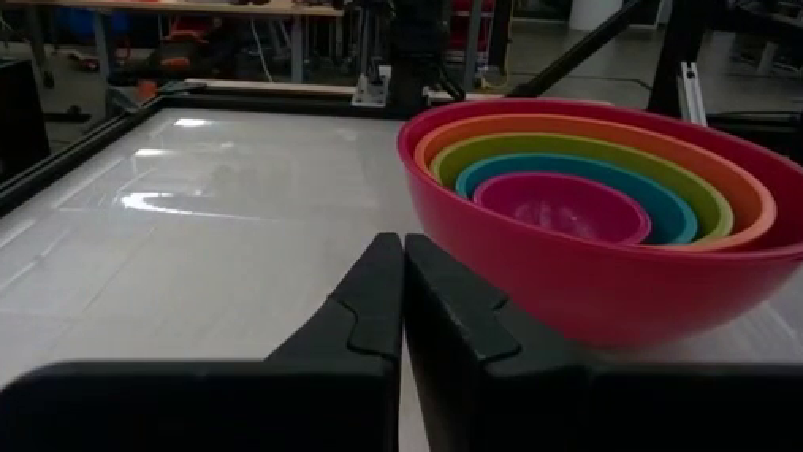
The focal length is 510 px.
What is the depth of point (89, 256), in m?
0.411
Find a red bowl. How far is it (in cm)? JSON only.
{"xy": [599, 295], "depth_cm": 25.1}
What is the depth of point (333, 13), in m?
2.596
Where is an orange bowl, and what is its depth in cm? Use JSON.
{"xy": [753, 203], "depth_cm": 30.8}
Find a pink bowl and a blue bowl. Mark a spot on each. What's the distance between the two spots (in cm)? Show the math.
Pink bowl: at (559, 208), depth ≈ 39.0 cm
Blue bowl: at (673, 216), depth ≈ 34.1 cm
Difference across the image ≈ 5.9 cm
Depth difference = 39.0 - 34.1 = 4.9 cm
Distance = sqrt(difference across the image^2 + depth difference^2) = sqrt(5.9^2 + 4.9^2) = 7.7 cm
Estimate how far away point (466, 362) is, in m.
0.066
